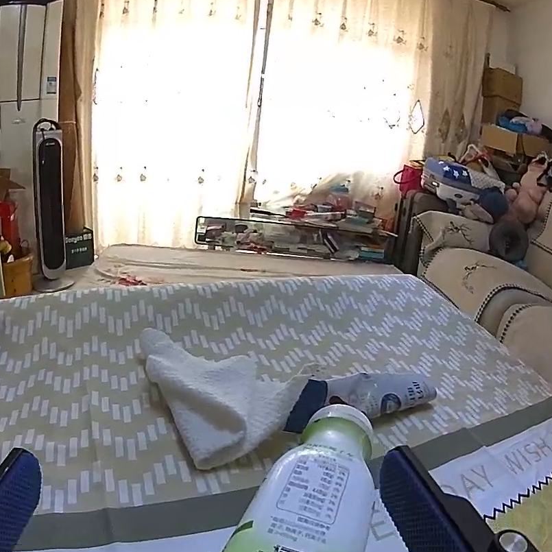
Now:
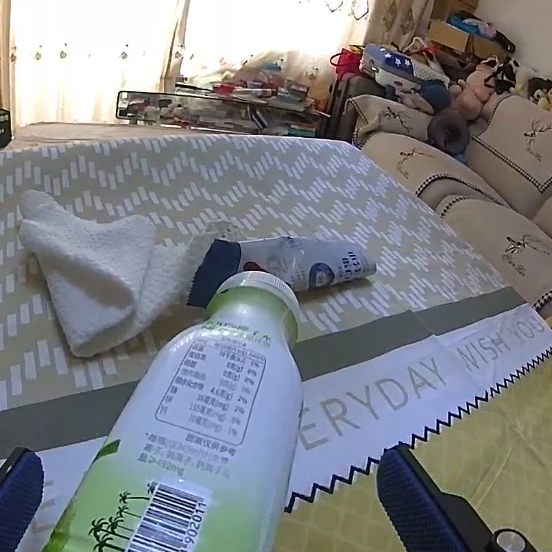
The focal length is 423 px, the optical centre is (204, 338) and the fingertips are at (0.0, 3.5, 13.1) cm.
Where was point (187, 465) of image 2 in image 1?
[299, 536]
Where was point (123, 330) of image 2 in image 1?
[236, 449]
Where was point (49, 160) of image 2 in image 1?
[160, 301]
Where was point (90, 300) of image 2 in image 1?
[208, 424]
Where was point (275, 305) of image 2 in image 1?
[354, 430]
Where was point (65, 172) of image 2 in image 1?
[174, 312]
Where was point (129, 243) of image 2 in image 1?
[238, 380]
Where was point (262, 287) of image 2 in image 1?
[345, 417]
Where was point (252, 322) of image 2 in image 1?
[338, 444]
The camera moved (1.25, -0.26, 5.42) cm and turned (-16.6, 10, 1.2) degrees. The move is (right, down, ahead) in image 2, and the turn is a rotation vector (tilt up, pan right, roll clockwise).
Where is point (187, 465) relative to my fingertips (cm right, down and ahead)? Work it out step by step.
In image 1: (299, 536)
Lens distortion: too large to triangulate
Depth by eye ≈ 9.1 cm
Right of the camera = (x − centre x) × depth ÷ focal length = (187 − 204) × 9.1 ÷ 423 = -0.4 cm
Down from the camera = (y − centre y) × depth ÷ focal length = (465 − 338) × 9.1 ÷ 423 = 2.7 cm
Offset = (right, down, depth) − fingertips = (-0.4, 2.7, 9.1) − (0.0, 3.5, 13.1) = (-0.4, -0.8, -4.0) cm
Between the fingers? maybe
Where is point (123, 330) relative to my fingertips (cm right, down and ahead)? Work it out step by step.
In image 1: (236, 449)
Lens distortion: small
With the camera's turn undone = (236, 449) rotated by (16.6, -10, -1.2) degrees = (163, 324)
Disparity in x = 163 − 123 = 40 px
Pixels from centre = 163 − 204 = -41 px
Depth = (focal length × move right − pixels from centre × move ahead) ÷ disparity = (423 × 1.25 − (-41) × 5.42) ÷ 40 = (528.75 − (-222.22)) ÷ 40 = 750.97 ÷ 40 = 18.8 cm
Right of the camera = (x − centre x) × depth ÷ focal length = (123 − 204) × 18.8 ÷ 423 = -3.6 cm
Down from the camera = (y − centre y) × depth ÷ focal length = (330 − 338) × 18.8 ÷ 423 = -0.4 cm
Offset = (right, down, depth) − fingertips = (-3.6, -0.4, 18.8) − (0.0, 3.5, 13.1) = (-3.6, -3.9, 5.7) cm
Between the fingers? no
